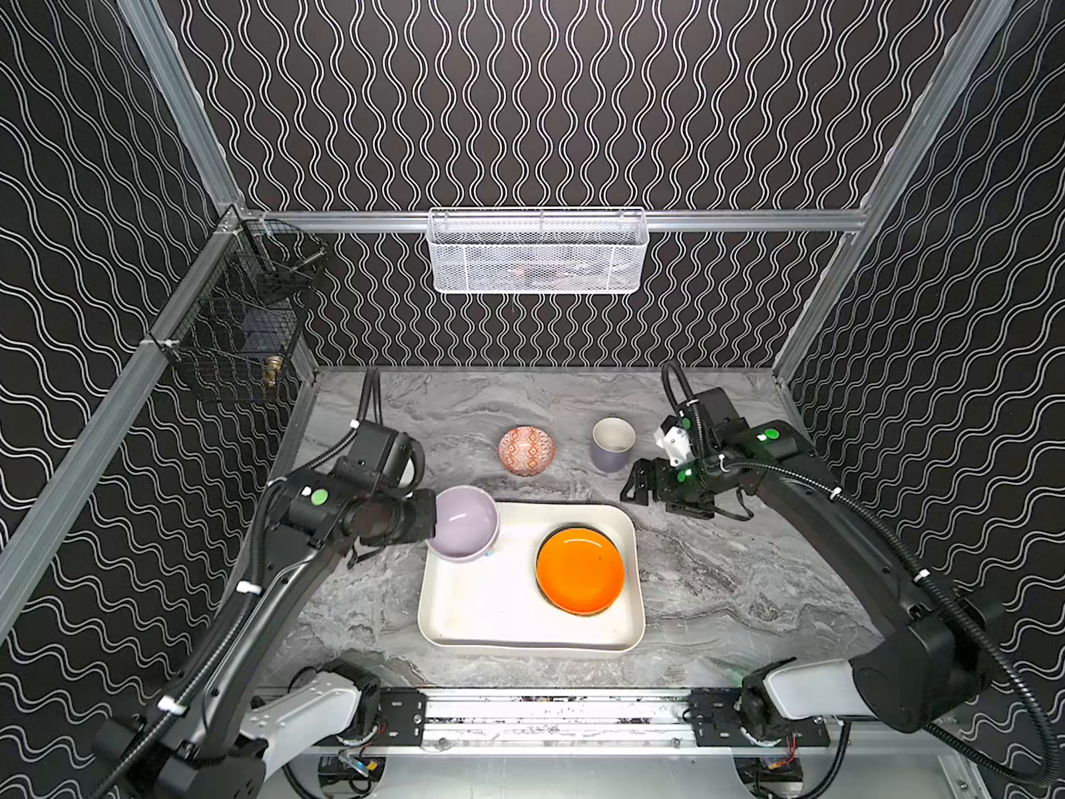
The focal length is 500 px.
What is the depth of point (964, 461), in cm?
74.4
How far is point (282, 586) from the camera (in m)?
0.432
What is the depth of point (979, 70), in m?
0.739
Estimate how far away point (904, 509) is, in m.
0.861
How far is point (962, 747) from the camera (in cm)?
43.6
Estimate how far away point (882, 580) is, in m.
0.443
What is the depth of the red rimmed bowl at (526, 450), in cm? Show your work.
Opposite edges: (505, 429), (547, 472)
Physical size ≈ 12.6 cm
Size in pixels = √((547 - 505)² + (472 - 429)²) = 60 px
Depth = focal length · physical size / size in pixels = 500 · 12.6 / 60 = 105.0 cm
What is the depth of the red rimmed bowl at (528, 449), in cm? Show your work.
Opposite edges: (510, 467), (546, 431)
Physical size ≈ 10.8 cm
Size in pixels = √((546 - 510)² + (467 - 431)²) = 51 px
Depth = focal length · physical size / size in pixels = 500 · 10.8 / 51 = 105.9 cm
